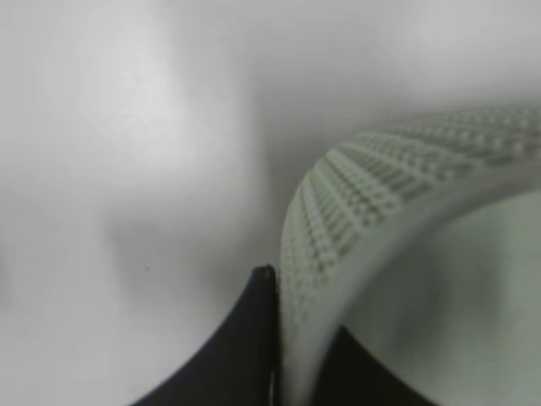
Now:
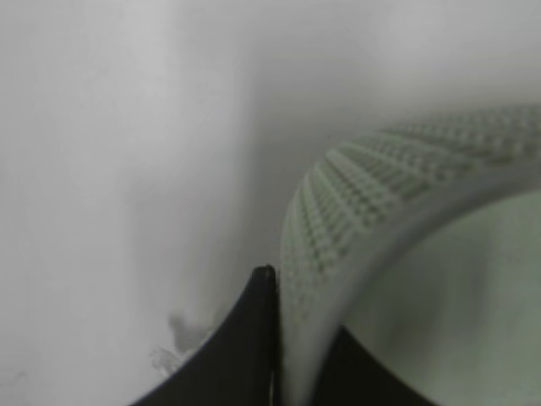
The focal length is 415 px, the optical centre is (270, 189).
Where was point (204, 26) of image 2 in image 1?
out of view
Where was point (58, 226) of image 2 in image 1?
out of view
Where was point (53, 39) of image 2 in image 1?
out of view
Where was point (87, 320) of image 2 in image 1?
out of view
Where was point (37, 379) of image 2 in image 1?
out of view
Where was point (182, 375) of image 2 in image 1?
on the gripper
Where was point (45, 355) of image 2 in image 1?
out of view
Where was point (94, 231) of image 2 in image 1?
out of view
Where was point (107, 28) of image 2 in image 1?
out of view
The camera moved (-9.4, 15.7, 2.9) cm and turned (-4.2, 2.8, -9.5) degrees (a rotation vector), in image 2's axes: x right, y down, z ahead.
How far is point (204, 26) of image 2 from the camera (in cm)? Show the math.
Match in image 1: out of view, so can't triangulate
Estimated depth ≈ 16.1 cm
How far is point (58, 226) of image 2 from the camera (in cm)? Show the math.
Match in image 1: out of view, so can't triangulate
Estimated depth ≈ 18.4 cm
